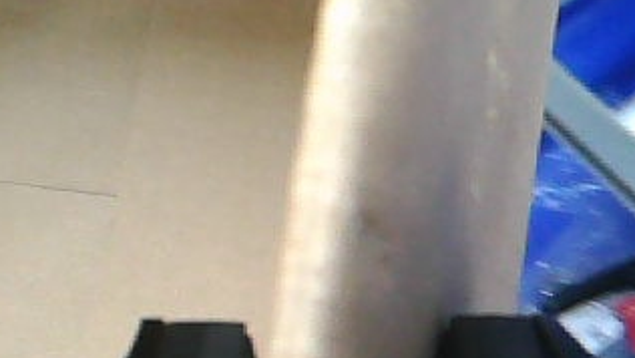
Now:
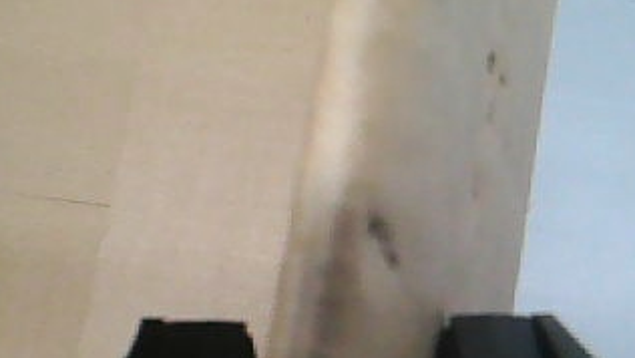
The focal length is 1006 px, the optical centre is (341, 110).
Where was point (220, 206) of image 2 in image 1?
[224, 209]
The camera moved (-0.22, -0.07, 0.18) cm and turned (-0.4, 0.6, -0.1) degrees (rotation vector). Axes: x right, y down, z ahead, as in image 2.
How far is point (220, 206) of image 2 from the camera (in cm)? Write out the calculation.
Same point in image 1: (224, 209)
Lens distortion: small
With the camera's turn undone = (224, 209) rotated by (0.4, -0.6, 0.1) degrees = (213, 202)
Disparity in x = 213 - 220 = -7 px, too small to triangulate
Depth ≈ 32.8 cm
